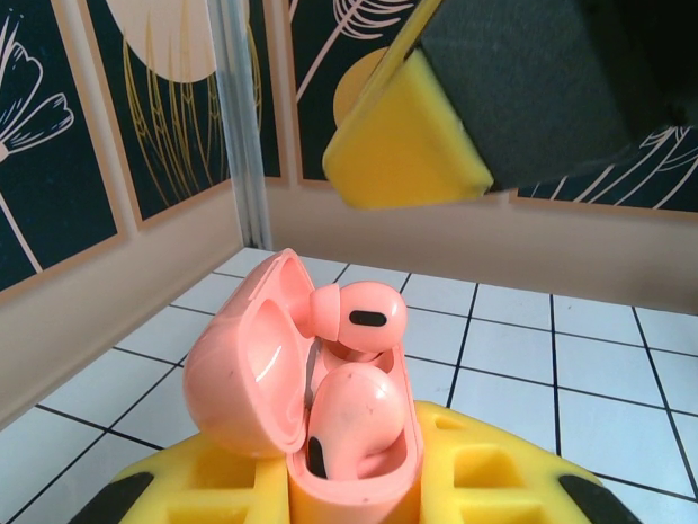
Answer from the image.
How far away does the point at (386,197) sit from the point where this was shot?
111 millimetres.
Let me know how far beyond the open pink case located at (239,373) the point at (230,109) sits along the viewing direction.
668 millimetres.
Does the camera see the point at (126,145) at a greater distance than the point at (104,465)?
Yes.
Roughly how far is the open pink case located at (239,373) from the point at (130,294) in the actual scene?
602 millimetres.
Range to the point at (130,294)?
595 millimetres.
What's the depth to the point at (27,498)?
362 millimetres.
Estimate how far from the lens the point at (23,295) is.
461 millimetres.
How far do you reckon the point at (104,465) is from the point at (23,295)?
205 millimetres.
